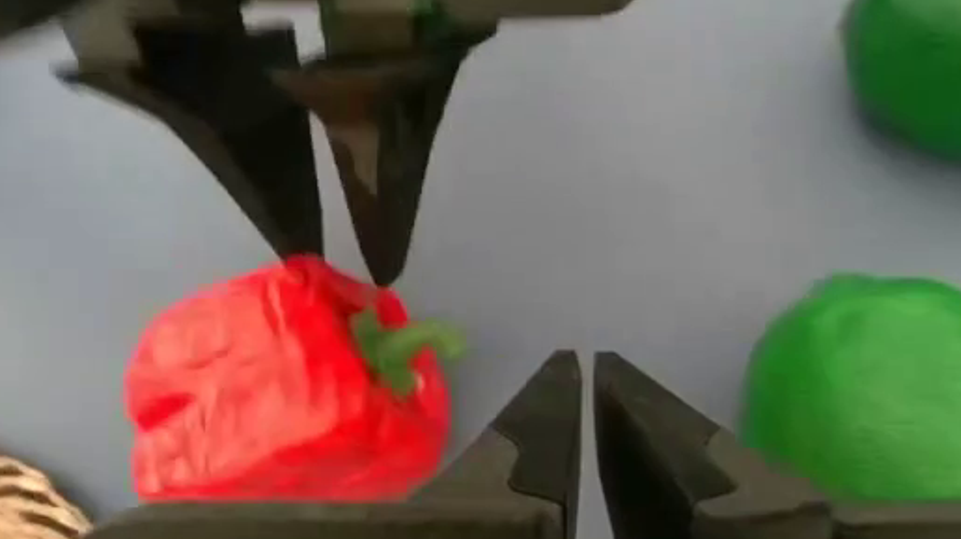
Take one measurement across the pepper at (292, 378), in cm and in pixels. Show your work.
Physical size ≈ 8.1 cm
Edges: (125, 378), (445, 378)
Apparent size = 445 - 125 = 320 px
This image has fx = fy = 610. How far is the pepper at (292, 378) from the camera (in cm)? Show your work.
Depth = focal length × physical size / apparent size = 610 × 8.1 / 320 = 15.4 cm
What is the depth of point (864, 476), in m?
0.114
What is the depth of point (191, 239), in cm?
24.9
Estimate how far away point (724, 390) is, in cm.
18.0
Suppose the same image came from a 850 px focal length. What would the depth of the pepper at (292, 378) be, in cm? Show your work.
Depth = focal length × physical size / apparent size = 850 × 8.1 / 320 = 21.5 cm
